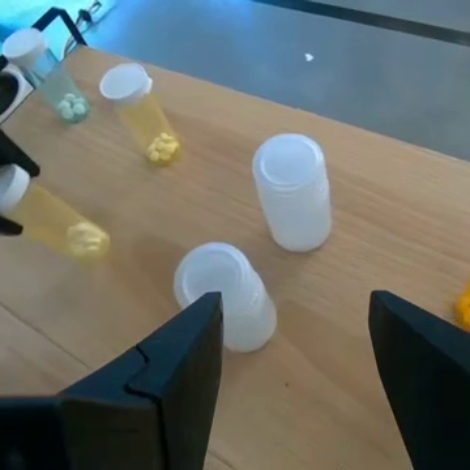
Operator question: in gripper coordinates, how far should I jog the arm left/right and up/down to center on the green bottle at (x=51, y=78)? left by 152 millimetres, up by 55 millimetres
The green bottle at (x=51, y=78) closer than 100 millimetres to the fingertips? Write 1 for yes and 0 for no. 0
